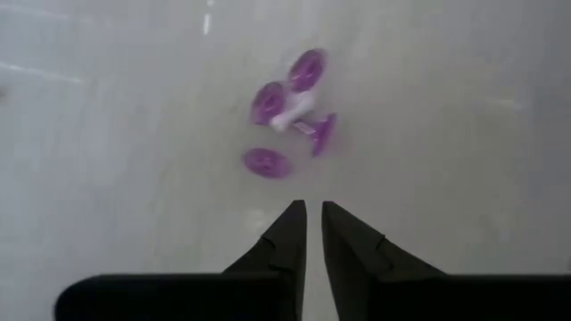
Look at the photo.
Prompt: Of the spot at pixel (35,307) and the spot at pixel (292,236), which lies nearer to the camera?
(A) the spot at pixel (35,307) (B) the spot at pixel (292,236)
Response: B

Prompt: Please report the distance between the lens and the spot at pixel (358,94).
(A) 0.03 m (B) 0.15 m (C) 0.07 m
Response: B

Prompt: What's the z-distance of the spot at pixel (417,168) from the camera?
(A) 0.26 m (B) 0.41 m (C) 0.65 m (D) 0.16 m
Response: D

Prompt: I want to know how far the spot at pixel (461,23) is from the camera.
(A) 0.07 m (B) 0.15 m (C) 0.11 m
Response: B

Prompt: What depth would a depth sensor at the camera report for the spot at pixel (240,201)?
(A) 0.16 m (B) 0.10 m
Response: A

